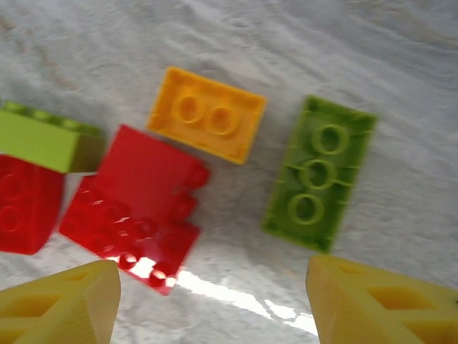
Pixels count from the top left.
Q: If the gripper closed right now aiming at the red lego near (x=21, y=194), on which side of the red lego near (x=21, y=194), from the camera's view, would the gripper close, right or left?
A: right
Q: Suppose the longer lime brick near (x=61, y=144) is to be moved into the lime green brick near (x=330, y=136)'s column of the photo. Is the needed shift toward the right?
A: yes
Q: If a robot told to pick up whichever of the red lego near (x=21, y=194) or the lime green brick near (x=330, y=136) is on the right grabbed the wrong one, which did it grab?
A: the red lego
